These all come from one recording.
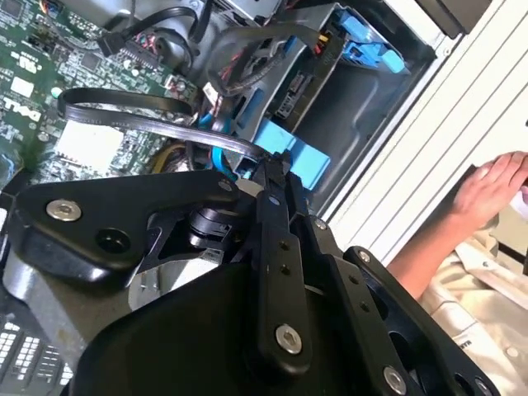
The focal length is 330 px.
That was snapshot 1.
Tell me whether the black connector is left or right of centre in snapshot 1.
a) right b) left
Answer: b) left
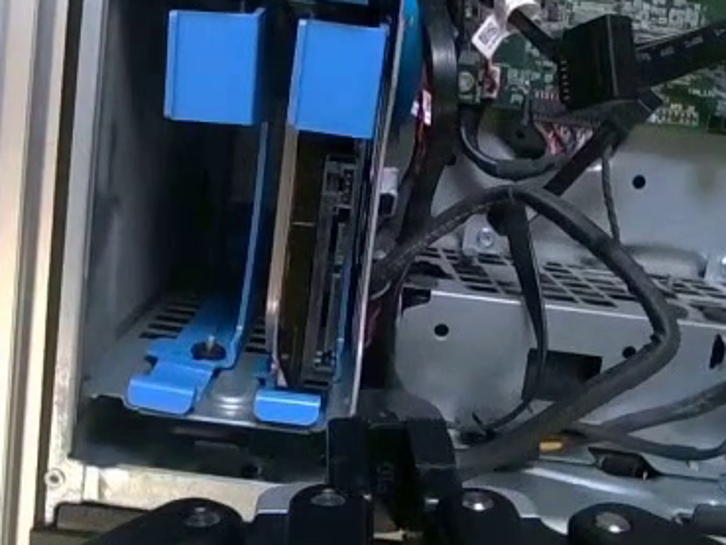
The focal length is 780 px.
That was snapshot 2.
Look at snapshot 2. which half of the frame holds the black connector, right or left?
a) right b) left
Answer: a) right
